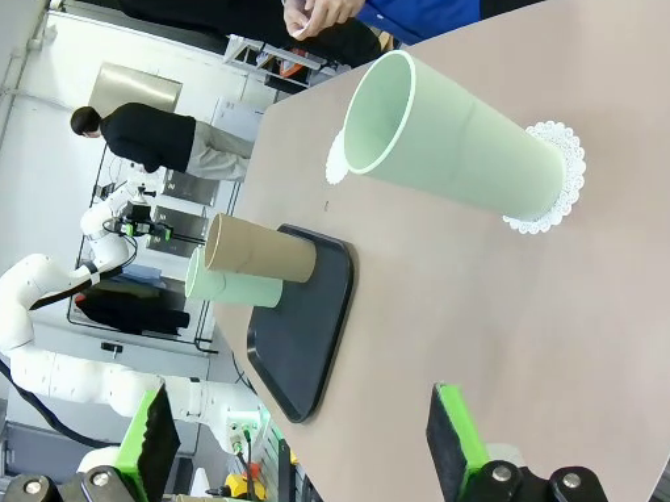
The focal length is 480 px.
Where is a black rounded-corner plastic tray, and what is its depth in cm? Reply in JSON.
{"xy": [293, 335], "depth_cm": 73.4}
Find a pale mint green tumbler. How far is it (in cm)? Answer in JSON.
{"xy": [418, 132], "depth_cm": 26.6}
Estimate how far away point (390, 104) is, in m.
0.336
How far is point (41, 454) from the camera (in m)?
4.241
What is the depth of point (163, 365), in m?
4.399
